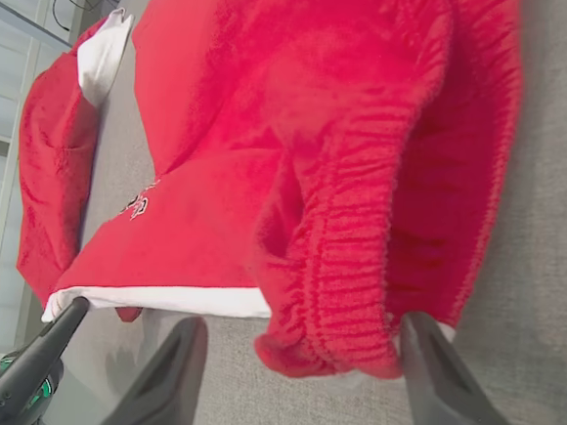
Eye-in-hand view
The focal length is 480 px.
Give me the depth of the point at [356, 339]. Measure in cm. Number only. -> 10.5
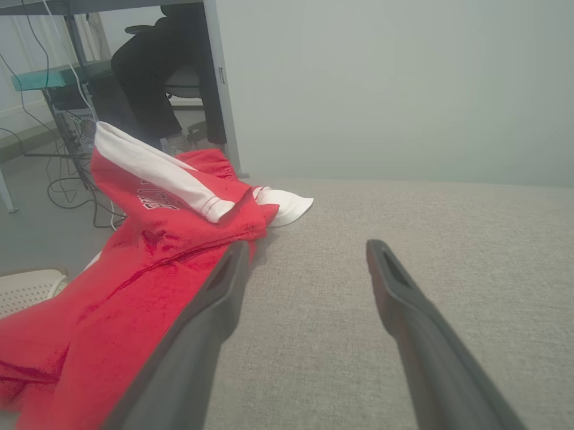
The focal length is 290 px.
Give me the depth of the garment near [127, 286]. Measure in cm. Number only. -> 22.1
